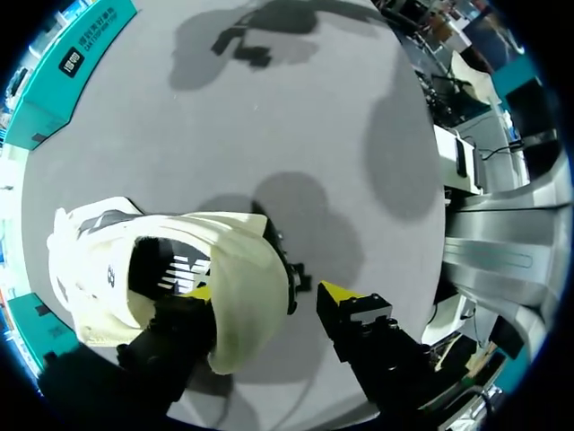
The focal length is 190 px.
(1) The spot at pixel (330, 82) is how far from the camera?
a: 90 millimeters
b: 354 millimeters
c: 179 millimeters
d: 701 millimeters
Solution: c
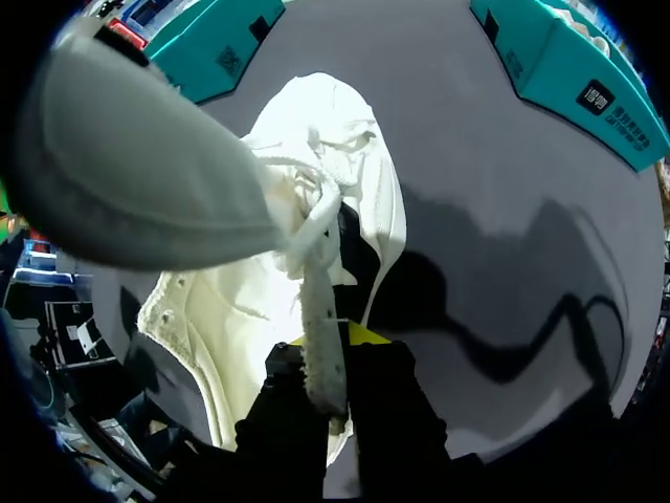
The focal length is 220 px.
(2) The shoe at pixel (242, 315) is how far from the camera?
a: 334 millimeters
b: 153 millimeters
c: 70 millimeters
d: 728 millimeters
Solution: b
